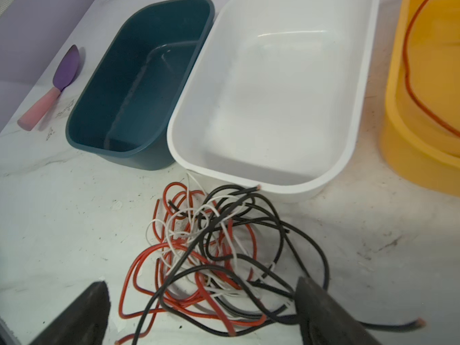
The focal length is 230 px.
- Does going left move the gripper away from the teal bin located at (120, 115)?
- No
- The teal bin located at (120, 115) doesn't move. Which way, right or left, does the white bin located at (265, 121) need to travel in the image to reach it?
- Left
